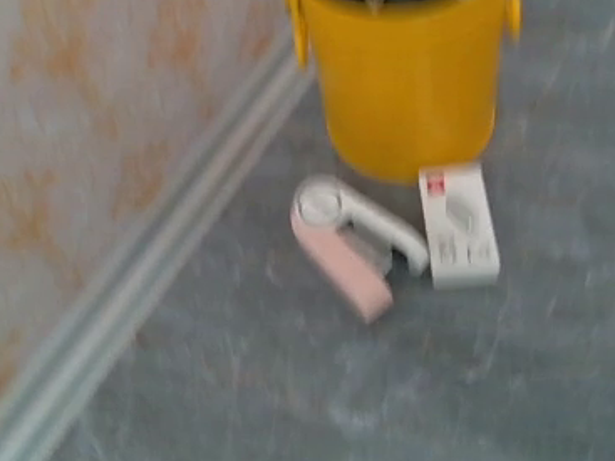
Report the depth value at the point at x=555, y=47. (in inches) ~15 in
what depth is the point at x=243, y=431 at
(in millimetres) ~294 mm
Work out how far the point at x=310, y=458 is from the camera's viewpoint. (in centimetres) ~28 cm
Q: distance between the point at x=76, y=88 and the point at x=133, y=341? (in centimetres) ~13 cm
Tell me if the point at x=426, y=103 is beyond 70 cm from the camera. nope
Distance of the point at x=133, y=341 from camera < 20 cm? nope
